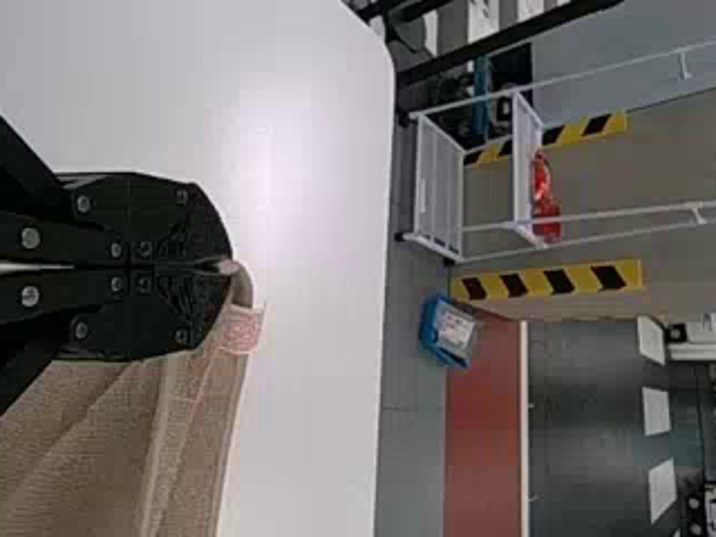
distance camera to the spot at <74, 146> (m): 0.31
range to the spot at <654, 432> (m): 5.89
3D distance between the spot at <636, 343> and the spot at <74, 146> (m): 6.43
